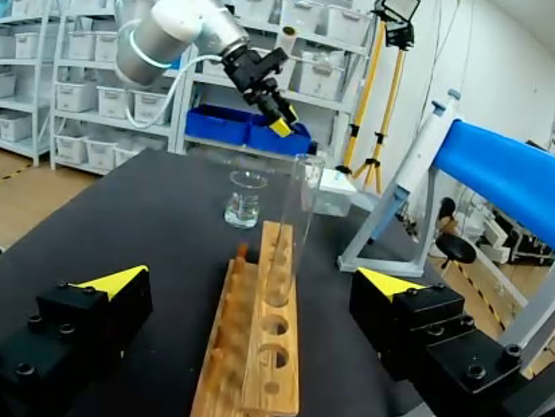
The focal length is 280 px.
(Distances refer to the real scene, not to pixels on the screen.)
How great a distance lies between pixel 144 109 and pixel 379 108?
1.938 meters

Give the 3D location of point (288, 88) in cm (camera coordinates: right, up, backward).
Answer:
(8.2, 80.6, -179.2)

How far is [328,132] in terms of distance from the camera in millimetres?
2379

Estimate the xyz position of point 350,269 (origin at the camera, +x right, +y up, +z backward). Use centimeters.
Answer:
(11.6, -9.9, -43.9)

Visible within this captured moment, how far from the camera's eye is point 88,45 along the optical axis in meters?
1.533

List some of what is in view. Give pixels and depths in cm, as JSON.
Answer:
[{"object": "tube", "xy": [303, 211], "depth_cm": 19.2}, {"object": "rack", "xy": [254, 349], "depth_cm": 18.0}]

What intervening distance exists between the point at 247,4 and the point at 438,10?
1.861m

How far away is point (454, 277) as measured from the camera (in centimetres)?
193.0

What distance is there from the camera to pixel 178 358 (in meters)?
0.237

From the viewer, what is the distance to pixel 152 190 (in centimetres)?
53.3

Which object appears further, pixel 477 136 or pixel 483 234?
pixel 483 234

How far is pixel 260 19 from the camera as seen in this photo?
1599 millimetres

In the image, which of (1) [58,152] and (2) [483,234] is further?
(2) [483,234]

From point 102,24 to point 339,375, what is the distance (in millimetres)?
2874

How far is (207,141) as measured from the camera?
1835 millimetres

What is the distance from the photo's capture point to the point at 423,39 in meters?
2.014

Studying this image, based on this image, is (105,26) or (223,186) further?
(105,26)

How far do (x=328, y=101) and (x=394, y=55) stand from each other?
96.5 centimetres
